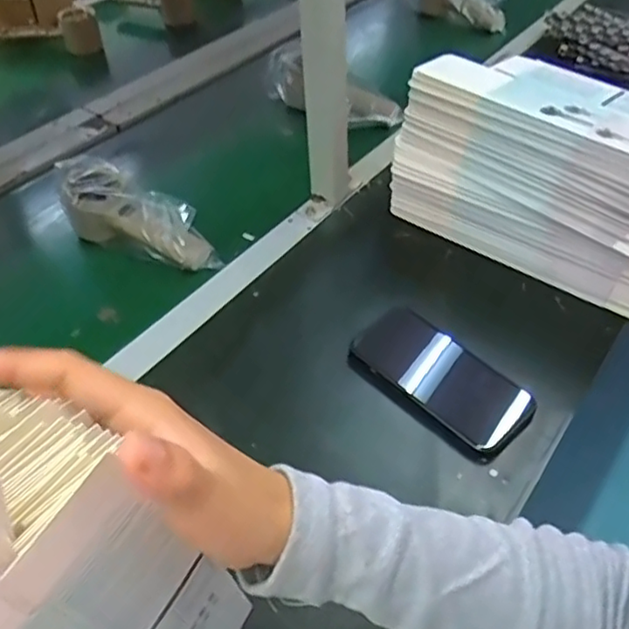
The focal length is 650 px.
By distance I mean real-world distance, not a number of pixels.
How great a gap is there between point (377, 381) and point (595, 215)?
226 millimetres

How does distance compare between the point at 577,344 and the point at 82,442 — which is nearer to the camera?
the point at 82,442

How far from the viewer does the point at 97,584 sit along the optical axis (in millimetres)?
230

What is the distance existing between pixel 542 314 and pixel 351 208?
22.5 cm

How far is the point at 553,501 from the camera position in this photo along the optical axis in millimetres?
1931

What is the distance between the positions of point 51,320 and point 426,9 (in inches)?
31.41

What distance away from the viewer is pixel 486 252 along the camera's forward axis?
2.133ft

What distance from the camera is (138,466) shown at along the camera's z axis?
0.193 meters

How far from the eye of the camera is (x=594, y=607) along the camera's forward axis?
313 mm

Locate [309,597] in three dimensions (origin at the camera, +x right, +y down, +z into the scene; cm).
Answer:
(-0.2, 12.7, 29.1)

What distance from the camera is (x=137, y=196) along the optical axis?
646mm

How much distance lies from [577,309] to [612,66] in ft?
1.698

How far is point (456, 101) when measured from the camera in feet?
1.890

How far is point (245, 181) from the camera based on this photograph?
884 millimetres

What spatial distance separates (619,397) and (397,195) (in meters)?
1.316

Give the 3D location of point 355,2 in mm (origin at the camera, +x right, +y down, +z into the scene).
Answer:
(77, -590, 1228)

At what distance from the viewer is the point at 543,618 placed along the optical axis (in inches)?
12.13

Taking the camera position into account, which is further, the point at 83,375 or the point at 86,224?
the point at 86,224

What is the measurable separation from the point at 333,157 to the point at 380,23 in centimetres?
62.3

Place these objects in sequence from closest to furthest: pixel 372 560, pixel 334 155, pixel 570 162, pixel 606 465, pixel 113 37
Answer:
pixel 372 560 → pixel 570 162 → pixel 334 155 → pixel 113 37 → pixel 606 465

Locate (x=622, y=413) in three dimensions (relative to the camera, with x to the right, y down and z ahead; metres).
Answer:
(0.830, 0.267, 1.753)

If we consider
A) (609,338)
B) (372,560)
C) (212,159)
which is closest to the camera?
(372,560)

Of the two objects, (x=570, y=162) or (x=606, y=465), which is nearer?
(x=570, y=162)
